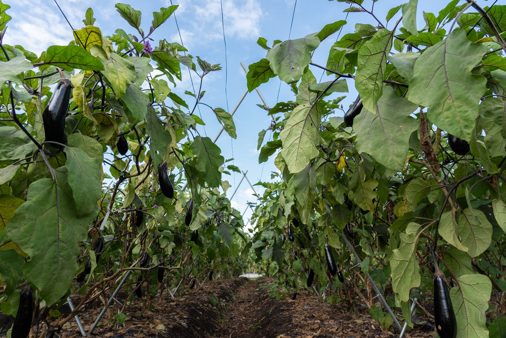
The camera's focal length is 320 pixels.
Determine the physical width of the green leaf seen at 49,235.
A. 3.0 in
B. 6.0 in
B. 6.0 in
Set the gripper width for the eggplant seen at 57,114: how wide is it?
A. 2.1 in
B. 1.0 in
A. 2.1 in
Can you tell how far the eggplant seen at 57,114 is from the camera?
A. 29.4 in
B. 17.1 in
A. 29.4 in
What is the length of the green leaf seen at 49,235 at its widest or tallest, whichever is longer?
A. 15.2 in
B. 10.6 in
B. 10.6 in
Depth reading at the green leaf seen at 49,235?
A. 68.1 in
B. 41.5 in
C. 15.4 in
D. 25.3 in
D. 25.3 in
